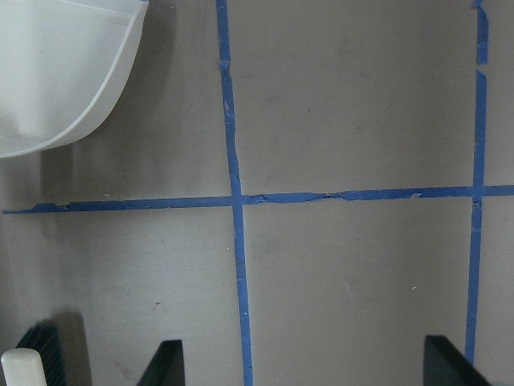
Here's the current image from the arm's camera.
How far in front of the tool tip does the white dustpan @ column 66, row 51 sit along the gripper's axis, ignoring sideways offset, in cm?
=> Roughly 24.2 centimetres.
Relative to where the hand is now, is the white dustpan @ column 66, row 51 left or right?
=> Left.
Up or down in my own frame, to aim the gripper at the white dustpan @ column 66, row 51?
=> Up.
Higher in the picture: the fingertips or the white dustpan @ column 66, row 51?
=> The white dustpan @ column 66, row 51.
